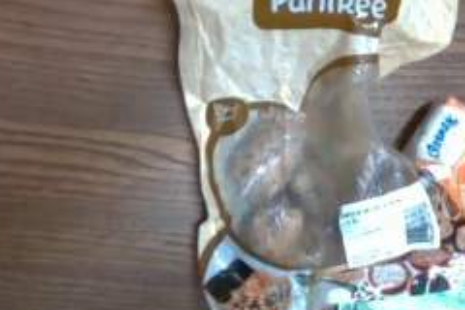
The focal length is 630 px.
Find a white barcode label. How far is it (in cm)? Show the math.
Location: (388, 223)
Opposite edges: (342, 236), (433, 214)
Span in the image = √((433 - 342)² + (236 - 214)²) = 94 px
Physical span ≈ 4.6 cm
Depth = focal length · physical span / span in the image = 630 · 4.6 / 94 = 30.8 cm
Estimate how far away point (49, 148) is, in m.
0.32
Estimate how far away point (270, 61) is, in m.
0.30
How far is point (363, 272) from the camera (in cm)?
32.2
